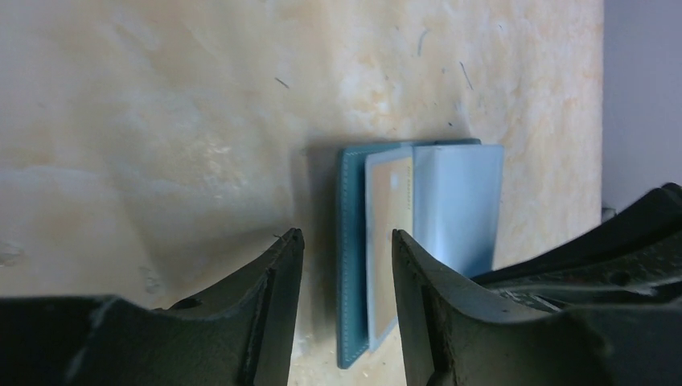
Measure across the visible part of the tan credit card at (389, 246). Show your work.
True span: about 9.4 cm
Endpoints: (389, 151), (389, 331)
Span in pixels = 331 - 151 = 180 px
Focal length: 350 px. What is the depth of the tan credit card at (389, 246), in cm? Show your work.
Distance = focal length * true span / span in pixels = 350 * 9.4 / 180 = 18.3 cm
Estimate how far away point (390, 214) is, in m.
0.176
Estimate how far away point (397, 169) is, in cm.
18.1
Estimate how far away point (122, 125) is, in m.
0.110
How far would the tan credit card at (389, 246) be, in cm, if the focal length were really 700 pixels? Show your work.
Distance = focal length * true span / span in pixels = 700 * 9.4 / 180 = 36.6 cm
